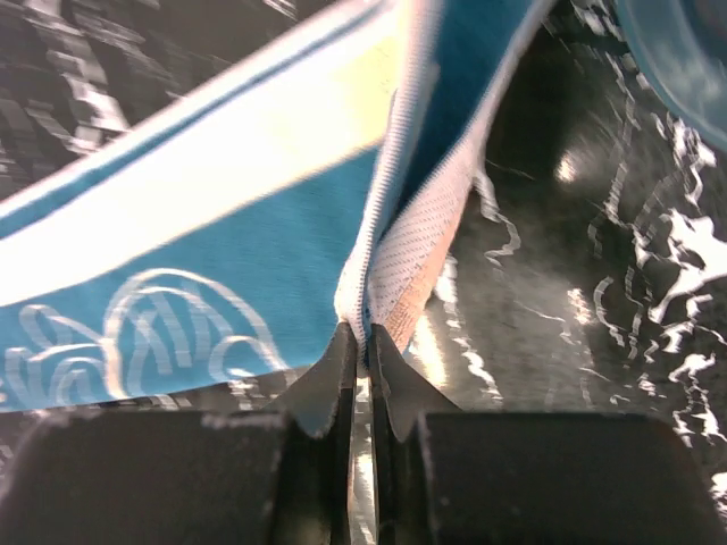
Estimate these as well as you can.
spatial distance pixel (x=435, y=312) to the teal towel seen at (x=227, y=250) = 14.7 centimetres
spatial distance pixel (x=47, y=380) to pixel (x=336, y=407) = 46.6 centimetres
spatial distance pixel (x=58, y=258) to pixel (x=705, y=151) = 44.2 centimetres
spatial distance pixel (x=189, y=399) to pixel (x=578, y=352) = 31.2 centimetres
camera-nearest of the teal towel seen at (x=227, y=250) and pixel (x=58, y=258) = the teal towel seen at (x=227, y=250)
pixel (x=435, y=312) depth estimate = 27.1 centimetres
